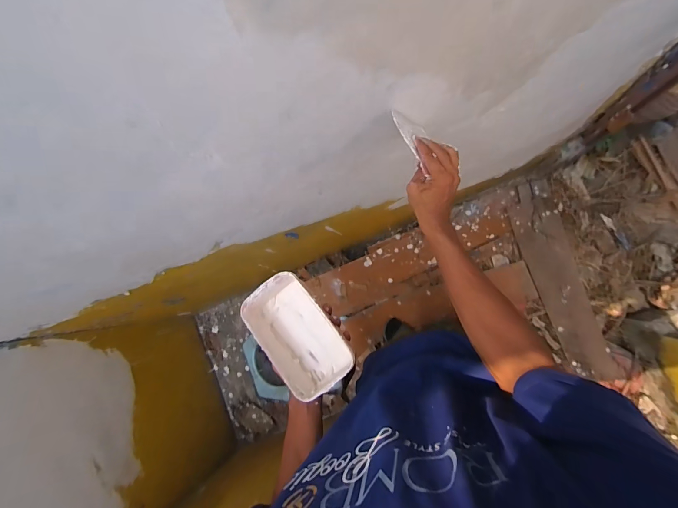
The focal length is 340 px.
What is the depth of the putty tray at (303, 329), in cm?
56.1
